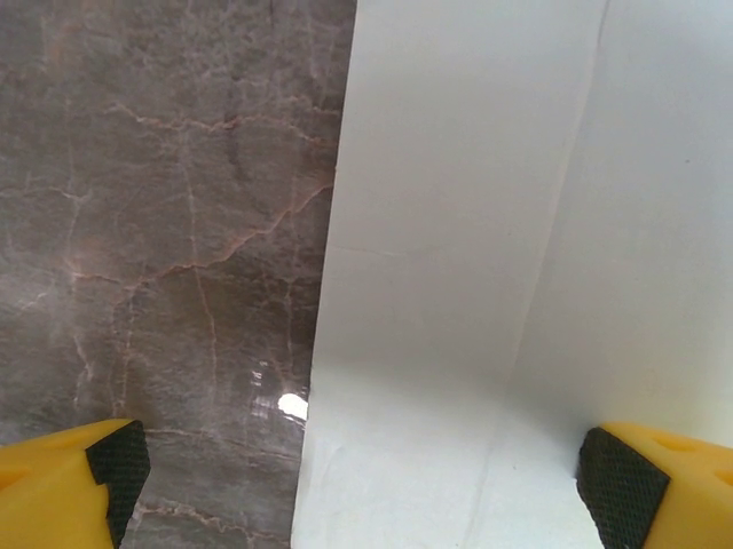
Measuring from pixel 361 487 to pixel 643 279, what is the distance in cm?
7.2

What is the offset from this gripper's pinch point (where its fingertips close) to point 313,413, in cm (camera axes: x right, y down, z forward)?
(-1.1, -0.5, 0.4)

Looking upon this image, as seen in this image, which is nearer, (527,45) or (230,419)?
(527,45)

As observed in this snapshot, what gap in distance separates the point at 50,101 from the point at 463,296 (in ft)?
0.278

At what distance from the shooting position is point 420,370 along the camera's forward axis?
0.091 meters

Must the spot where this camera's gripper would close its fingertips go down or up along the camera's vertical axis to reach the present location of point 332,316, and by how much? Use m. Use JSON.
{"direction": "up", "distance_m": 0.026}

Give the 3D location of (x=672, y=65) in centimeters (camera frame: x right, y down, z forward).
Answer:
(5.3, -3.6, 7.6)

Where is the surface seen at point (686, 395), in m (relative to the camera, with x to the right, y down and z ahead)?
(0.065, 0.024, 0.089)

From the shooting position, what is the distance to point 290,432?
9.9 centimetres

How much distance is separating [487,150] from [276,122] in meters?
0.038

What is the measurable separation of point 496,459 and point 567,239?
0.159ft

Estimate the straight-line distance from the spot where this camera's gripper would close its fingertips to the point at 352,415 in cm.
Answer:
0.6

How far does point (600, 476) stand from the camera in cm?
8.8

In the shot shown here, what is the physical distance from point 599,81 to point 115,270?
0.097 metres

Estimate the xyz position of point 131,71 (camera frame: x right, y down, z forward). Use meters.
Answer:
(-0.041, -0.037, 0.080)

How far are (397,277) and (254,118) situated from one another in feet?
0.130

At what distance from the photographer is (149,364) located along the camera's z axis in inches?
3.75

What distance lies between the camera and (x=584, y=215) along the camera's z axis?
8.2 cm

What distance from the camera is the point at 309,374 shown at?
0.311 ft

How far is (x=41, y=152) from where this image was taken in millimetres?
84

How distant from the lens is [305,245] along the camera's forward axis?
88 millimetres

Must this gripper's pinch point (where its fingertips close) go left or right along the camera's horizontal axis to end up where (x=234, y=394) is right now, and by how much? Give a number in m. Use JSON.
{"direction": "left", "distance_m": 0.028}

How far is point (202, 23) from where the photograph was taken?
7.8 cm

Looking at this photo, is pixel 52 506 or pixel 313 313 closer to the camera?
pixel 52 506
